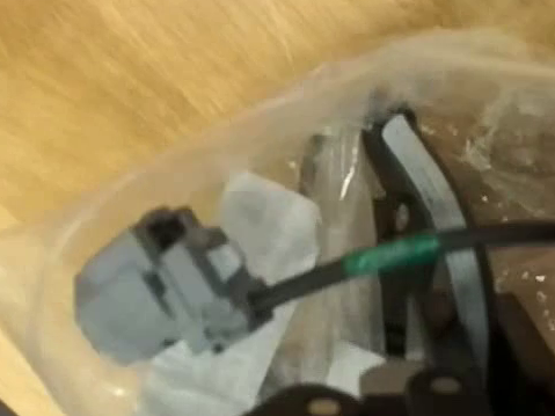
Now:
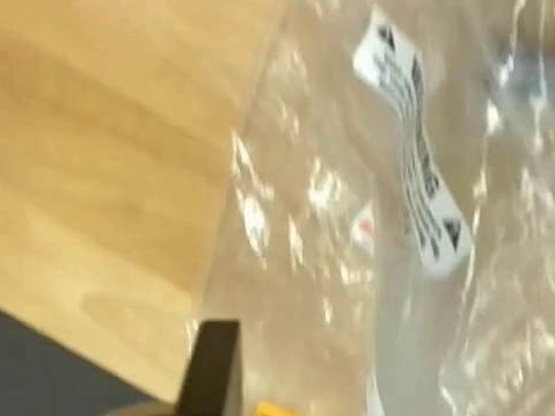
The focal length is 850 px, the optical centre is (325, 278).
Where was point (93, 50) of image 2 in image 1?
[142, 10]
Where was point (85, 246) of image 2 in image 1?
[28, 247]
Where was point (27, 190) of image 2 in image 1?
out of view
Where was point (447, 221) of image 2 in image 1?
moved
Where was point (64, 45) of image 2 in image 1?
out of view
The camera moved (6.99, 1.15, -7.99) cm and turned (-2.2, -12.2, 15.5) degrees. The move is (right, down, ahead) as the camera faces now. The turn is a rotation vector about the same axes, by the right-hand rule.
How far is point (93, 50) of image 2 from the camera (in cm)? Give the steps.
Match in image 1: (142, 10)
Lens distortion: small
Corrected for the turn = (142, 10) rotated by (2.2, 12.2, -15.5) degrees = (255, 17)
Shift in x = 255 - 93 = 162 px
Pixels from centre = 255 - 325 = -70 px
Depth = (focal length * move right - pixels from centre * move ahead) / shift = (850 * 6.99 - (-70) * (-7.99)) / 162 = (5941.5 - 559.3) / 162 = 5382.2 / 162 = 33.2 cm
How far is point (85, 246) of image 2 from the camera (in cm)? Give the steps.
Match in image 1: (28, 247)
Lens distortion: small
Corrected for the turn = (28, 247) rotated by (2.2, 12.2, -15.5) degrees = (216, 270)
Shift in x = 216 - 85 = 131 px
Pixels from centre = 216 - 325 = -109 px
Depth = (focal length * move right - pixels from centre * move ahead) / shift = (850 * 6.99 - (-109) * (-7.99)) / 131 = (5941.5 - 870.91) / 131 = 5070.59 / 131 = 38.7 cm
